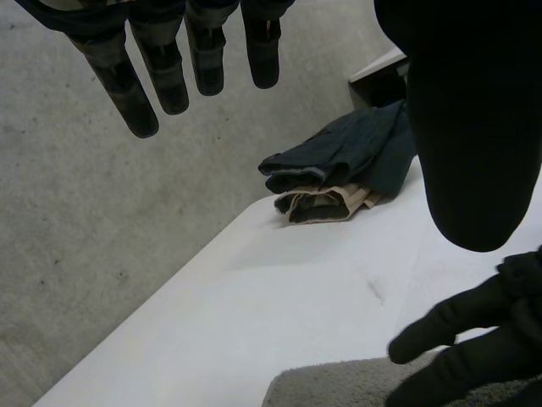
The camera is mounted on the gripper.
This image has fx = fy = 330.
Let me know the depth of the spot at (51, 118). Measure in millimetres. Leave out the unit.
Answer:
622
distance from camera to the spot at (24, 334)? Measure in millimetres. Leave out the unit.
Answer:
536
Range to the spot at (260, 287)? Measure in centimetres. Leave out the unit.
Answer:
50.2
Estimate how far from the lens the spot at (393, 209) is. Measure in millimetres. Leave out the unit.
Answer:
522
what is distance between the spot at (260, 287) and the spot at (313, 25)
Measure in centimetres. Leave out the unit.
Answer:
138.0
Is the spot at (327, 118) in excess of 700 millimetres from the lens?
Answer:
Yep
